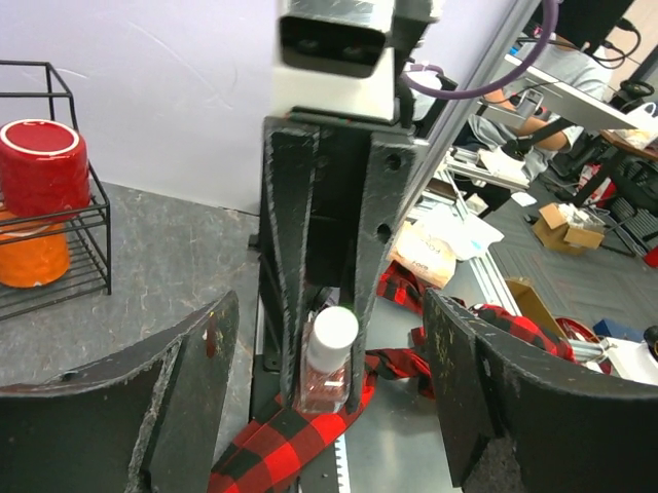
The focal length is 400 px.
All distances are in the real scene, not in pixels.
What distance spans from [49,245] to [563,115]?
1070 mm

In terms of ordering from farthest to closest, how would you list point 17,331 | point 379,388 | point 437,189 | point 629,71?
point 629,71 > point 437,189 > point 379,388 > point 17,331

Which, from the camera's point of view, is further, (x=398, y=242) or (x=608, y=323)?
(x=608, y=323)

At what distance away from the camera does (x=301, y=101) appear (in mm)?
186

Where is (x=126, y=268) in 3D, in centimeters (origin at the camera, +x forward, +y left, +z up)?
(62.2, 32.3, -3.2)

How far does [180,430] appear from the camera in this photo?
0.310 ft

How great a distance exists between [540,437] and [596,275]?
340.2cm

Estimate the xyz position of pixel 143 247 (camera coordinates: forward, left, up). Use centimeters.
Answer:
(66.3, 31.7, 0.2)

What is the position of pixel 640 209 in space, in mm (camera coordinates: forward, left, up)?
(3290, -2519, 322)

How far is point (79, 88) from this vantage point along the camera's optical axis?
2.208 feet

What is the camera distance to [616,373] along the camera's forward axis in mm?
832

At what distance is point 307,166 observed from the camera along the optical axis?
0.576 feet

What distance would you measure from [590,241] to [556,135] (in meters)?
1.940

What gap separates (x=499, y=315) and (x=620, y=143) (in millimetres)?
2675

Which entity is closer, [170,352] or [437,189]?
[170,352]

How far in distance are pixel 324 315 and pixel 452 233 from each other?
73.0 cm

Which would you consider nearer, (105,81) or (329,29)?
(329,29)

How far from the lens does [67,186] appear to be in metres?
0.451

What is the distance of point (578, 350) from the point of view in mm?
835

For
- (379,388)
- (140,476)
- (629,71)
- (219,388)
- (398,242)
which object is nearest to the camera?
(140,476)

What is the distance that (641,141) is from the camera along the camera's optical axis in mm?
2648

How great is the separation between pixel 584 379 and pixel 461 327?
42 millimetres

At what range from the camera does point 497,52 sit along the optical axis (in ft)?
2.253
